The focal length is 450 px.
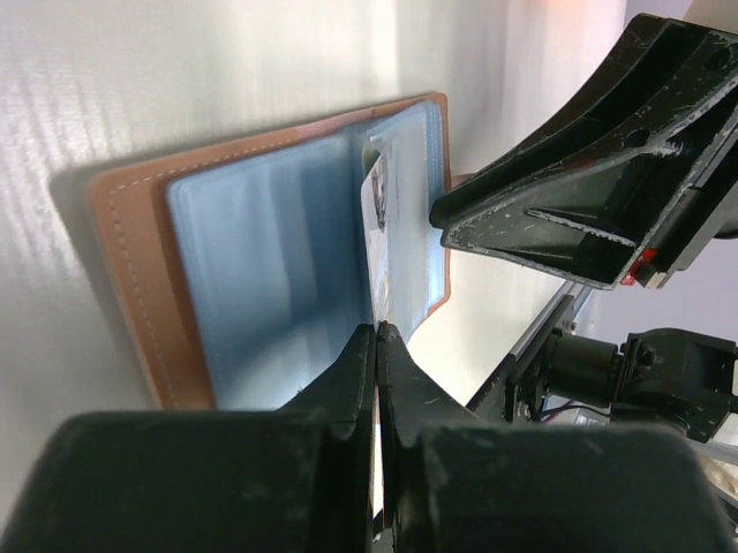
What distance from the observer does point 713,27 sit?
0.176 m

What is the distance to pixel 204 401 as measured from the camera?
0.392 ft

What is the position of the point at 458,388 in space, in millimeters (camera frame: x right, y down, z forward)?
(54, 73, 294)

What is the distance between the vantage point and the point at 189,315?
111 millimetres

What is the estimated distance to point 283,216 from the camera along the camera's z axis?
0.423 ft

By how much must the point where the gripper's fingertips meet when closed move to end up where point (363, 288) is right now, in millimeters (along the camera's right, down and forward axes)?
(-5, -15, 19)

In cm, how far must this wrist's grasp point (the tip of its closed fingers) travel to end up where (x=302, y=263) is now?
3.5

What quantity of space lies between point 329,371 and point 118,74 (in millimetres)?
77

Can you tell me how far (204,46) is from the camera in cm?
10.7

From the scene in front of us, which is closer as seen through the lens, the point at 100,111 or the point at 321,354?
the point at 100,111

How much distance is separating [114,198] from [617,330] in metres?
0.771

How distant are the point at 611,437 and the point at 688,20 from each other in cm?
22.5

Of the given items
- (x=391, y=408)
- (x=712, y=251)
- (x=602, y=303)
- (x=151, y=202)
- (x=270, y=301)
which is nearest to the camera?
(x=391, y=408)

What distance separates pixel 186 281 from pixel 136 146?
32 mm

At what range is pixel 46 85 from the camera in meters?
0.083

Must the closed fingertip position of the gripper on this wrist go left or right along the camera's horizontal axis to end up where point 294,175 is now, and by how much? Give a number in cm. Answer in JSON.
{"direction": "left", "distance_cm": 2.4}

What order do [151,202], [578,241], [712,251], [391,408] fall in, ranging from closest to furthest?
[391,408]
[151,202]
[578,241]
[712,251]

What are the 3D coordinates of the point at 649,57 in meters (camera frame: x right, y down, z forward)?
(0.111, -0.089, 0.180)

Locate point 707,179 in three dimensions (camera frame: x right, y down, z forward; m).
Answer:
(0.129, -0.038, 0.173)

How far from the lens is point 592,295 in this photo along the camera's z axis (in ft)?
2.139

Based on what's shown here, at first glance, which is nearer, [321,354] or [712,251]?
[321,354]

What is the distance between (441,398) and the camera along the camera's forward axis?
86 millimetres

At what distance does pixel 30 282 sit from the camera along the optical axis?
87 mm

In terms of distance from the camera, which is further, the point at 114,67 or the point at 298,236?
the point at 298,236

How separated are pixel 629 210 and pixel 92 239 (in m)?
0.194

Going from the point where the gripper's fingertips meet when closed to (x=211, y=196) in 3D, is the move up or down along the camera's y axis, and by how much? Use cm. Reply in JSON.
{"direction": "up", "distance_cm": 3.9}

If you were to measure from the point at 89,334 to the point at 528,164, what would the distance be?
0.172m
